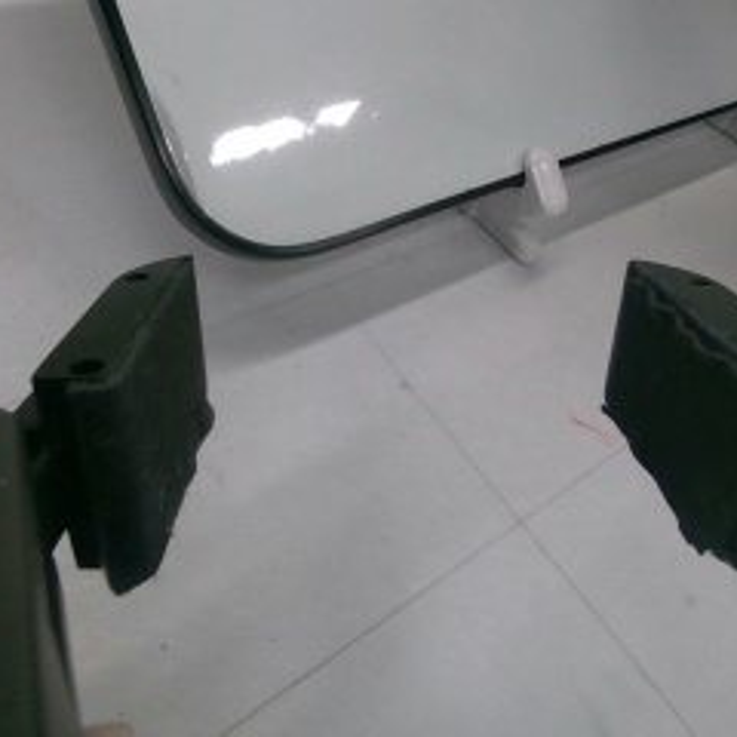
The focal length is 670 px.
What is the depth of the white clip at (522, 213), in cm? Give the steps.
Actual span ≈ 3.0 cm
Edges: (498, 238), (561, 175)
Span in pixels = √((561 − 498)² + (238 − 175)²) = 89 px
Depth = focal length × actual span / span in pixels = 670 × 3.0 / 89 = 22.6 cm
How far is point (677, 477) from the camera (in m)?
0.094
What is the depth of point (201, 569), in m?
0.149
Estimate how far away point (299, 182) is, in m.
0.171
